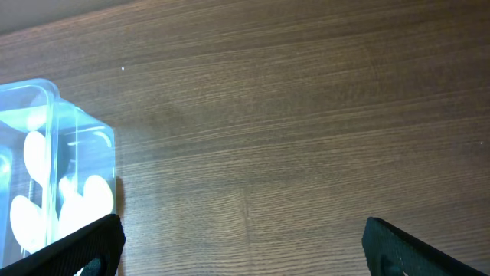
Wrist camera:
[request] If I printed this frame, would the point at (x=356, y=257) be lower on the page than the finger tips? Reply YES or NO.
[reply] YES.
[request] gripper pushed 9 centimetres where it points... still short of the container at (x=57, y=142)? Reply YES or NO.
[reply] YES
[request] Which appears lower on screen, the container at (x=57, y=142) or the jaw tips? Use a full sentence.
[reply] In the image, the jaw tips appear lower than the container at (x=57, y=142).
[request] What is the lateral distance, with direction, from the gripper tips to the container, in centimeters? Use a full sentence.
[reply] I need to move sideways to line up with the container, and the move is 22.1 centimetres left.
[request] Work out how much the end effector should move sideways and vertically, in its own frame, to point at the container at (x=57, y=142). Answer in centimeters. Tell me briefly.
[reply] It's 22.1 centimetres left and 5.5 centimetres down.
